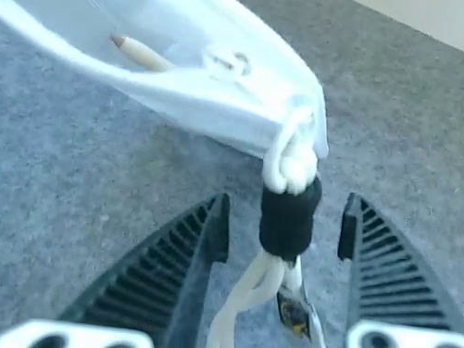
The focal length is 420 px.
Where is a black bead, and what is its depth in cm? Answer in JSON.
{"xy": [289, 218], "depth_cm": 11.9}
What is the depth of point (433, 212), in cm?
27.2
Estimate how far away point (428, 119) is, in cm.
34.4
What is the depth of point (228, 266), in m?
0.23
